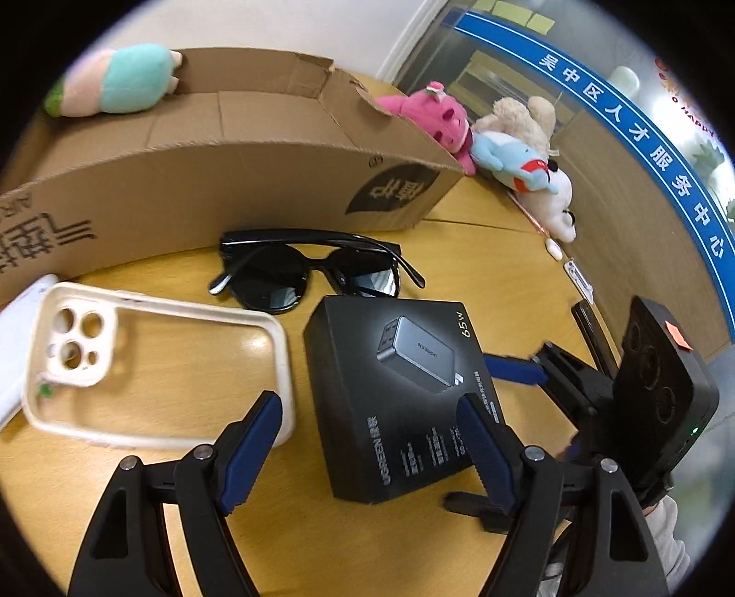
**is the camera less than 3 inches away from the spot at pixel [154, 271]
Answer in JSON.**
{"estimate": false}

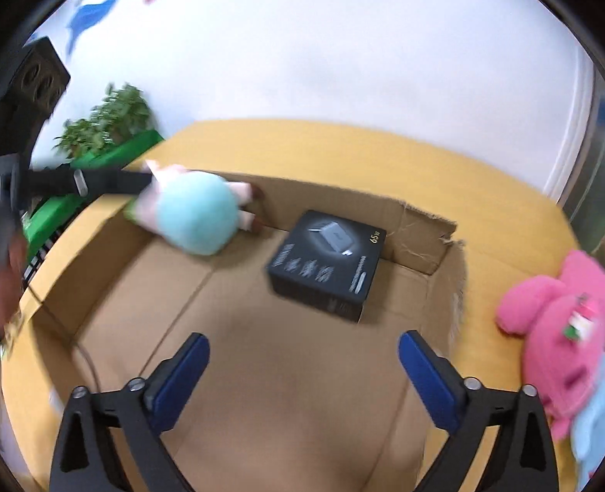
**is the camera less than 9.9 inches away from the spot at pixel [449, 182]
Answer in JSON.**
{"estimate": false}

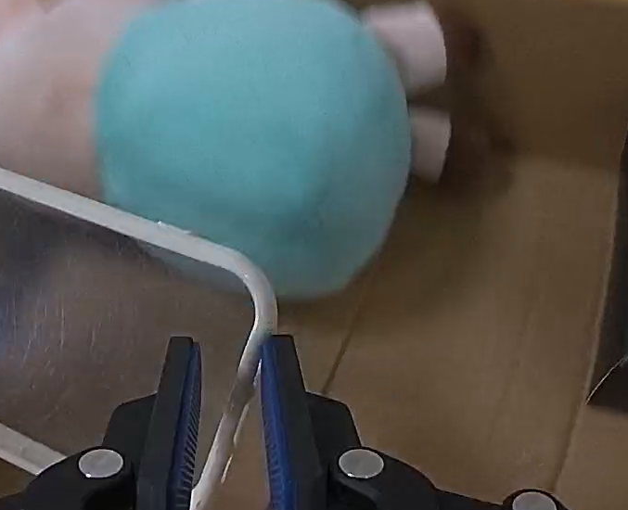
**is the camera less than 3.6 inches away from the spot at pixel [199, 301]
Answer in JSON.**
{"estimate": false}

